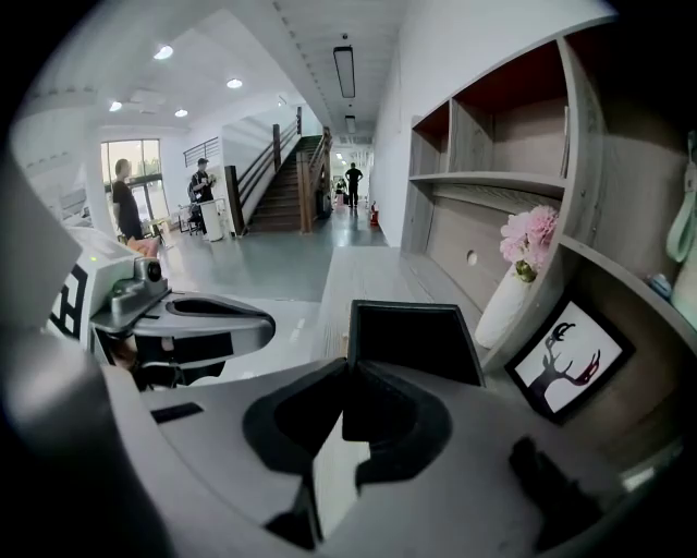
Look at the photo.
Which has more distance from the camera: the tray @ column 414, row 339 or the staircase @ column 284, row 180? staircase
